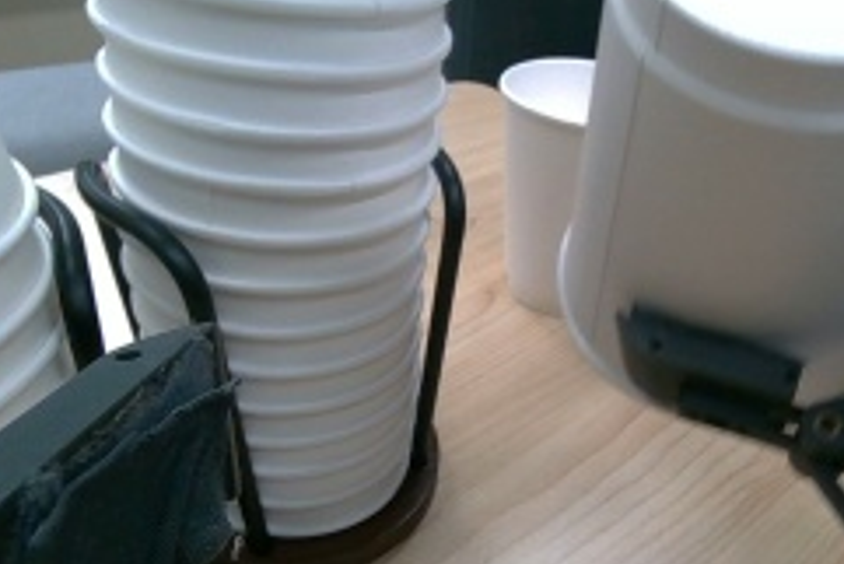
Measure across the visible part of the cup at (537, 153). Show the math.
True size ≈ 11.9 cm
Endpoints: (519, 299), (549, 63)
Size in the image = sqrt((549 - 519)^2 + (299 - 63)^2) = 238 px
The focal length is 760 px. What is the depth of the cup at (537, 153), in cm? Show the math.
Depth = focal length * true size / size in the image = 760 * 11.9 / 238 = 38.0 cm
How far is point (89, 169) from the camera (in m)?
0.202
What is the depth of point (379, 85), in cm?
17.7
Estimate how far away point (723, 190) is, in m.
0.129
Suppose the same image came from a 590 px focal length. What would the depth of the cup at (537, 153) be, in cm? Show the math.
Depth = focal length * true size / size in the image = 590 * 11.9 / 238 = 29.5 cm
